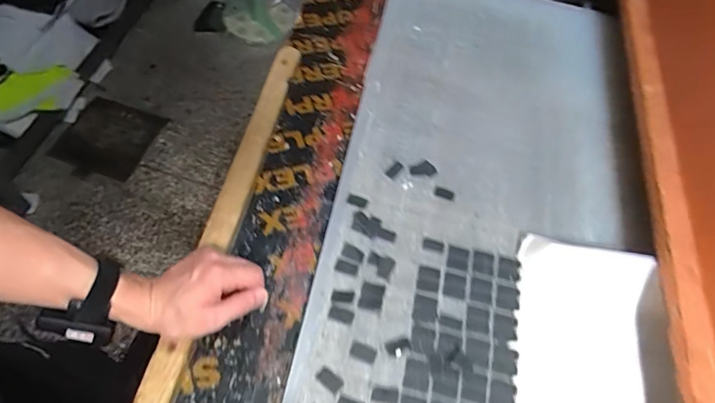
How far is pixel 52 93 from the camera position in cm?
163.5

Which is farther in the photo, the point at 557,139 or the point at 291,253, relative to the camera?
the point at 557,139

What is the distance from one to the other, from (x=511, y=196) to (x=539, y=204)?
4.0 centimetres

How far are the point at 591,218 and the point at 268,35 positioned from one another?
169.4 cm

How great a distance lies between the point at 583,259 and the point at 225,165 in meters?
1.40

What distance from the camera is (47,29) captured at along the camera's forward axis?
1.66 m

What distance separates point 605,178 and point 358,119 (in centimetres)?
39.9

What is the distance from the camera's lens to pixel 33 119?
1.65 meters

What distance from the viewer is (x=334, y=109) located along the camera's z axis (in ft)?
2.38

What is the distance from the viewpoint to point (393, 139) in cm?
68.0

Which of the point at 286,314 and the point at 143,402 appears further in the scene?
the point at 286,314

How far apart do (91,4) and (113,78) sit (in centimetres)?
28.1

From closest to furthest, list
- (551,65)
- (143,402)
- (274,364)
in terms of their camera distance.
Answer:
(143,402) < (274,364) < (551,65)

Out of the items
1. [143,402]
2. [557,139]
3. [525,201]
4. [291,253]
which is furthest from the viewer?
[557,139]

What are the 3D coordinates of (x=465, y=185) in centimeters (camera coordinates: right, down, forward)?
(15.5, -2.3, 66.5)

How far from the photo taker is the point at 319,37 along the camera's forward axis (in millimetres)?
801

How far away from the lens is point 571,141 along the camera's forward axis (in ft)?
2.48

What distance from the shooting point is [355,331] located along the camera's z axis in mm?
534

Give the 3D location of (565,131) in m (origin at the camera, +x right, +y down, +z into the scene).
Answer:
(0.347, -0.117, 0.770)

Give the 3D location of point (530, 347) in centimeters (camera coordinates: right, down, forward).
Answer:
(20.3, 17.1, 54.3)

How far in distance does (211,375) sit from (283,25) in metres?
1.76

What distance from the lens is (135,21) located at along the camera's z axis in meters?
1.88

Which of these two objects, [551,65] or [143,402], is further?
[551,65]
